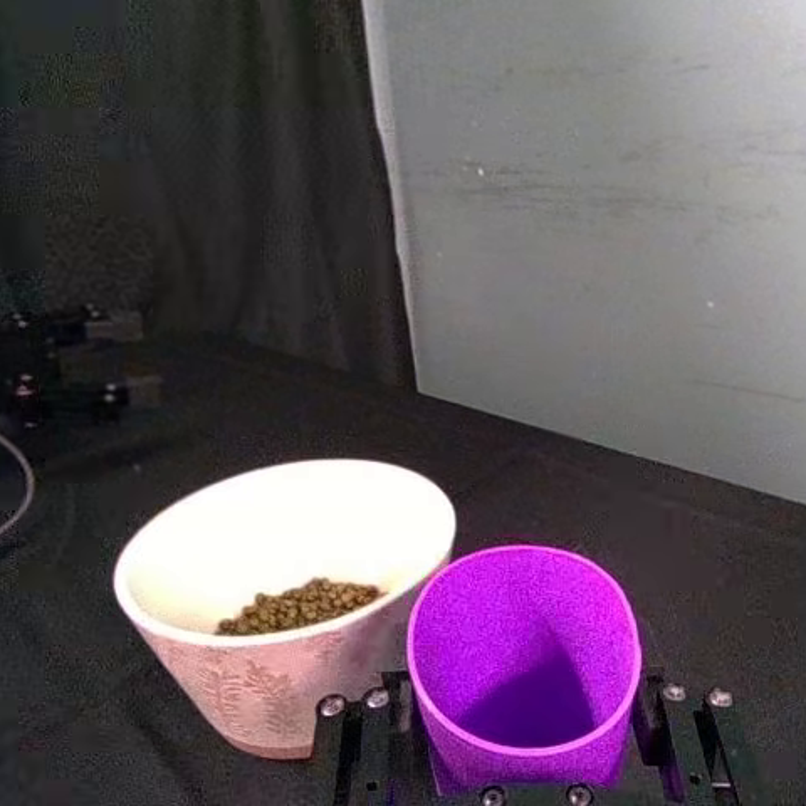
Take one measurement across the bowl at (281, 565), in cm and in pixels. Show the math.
Real span ≈ 12.8 cm
Opposite edges: (181, 689), (390, 464)
Apparent span = √((390 − 181)² + (689 − 464)²) = 307 px
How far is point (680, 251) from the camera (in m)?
0.710
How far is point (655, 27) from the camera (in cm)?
65.5
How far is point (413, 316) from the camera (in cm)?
102.0
